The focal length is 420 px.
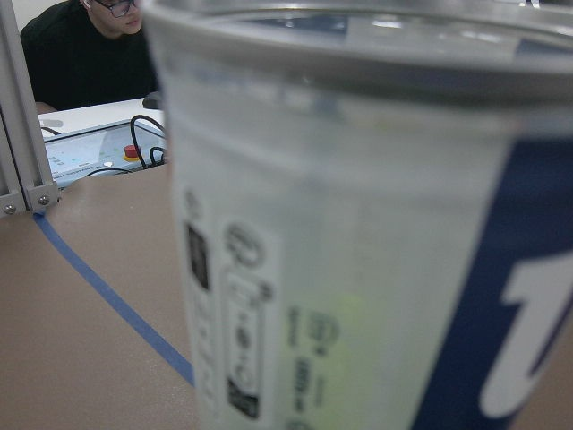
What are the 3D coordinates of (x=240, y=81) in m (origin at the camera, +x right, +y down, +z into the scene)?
(-0.019, -0.055, 0.171)

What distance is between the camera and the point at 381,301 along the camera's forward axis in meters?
0.150

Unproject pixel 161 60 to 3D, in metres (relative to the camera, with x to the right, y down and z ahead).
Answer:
(-0.061, -0.076, 0.202)

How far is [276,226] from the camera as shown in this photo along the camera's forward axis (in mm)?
155

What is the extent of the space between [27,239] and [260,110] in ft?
1.109

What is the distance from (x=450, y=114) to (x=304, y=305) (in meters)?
0.090

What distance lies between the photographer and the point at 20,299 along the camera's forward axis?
12.88 inches

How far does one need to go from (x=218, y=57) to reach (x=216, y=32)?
1.0 centimetres

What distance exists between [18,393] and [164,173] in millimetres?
335

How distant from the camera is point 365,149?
0.152 m

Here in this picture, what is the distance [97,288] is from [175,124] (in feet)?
0.687

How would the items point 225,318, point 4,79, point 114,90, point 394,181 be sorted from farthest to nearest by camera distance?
point 114,90
point 4,79
point 225,318
point 394,181

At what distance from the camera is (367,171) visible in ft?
0.492

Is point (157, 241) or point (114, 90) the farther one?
point (114, 90)

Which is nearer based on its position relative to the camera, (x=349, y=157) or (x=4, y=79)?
(x=349, y=157)

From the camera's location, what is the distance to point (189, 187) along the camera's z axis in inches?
7.40

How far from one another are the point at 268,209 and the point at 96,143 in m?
0.774

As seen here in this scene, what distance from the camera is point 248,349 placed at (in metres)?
0.163

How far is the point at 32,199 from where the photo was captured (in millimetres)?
429

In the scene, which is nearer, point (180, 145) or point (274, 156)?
point (274, 156)

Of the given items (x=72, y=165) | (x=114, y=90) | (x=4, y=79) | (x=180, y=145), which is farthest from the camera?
(x=114, y=90)

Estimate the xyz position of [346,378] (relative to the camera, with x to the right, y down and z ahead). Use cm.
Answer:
(2.2, 6.0, 15.4)

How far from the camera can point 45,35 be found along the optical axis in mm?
1163
